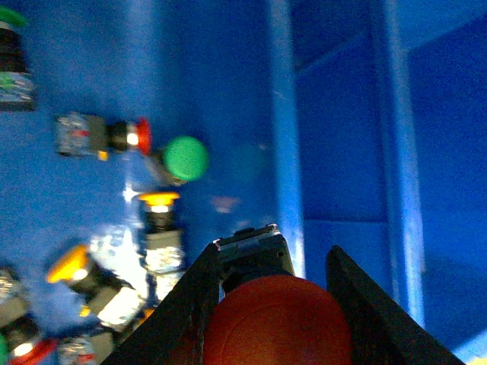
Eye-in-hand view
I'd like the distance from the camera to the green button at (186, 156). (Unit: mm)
Around 255 millimeters.
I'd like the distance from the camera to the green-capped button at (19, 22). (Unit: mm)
Around 255 millimeters.
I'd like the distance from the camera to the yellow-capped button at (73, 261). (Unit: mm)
Around 252 millimeters.
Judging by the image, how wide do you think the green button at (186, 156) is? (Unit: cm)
It's about 3.7 centimeters across.
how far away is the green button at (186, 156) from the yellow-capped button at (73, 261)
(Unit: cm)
Estimated: 13.0 centimeters.
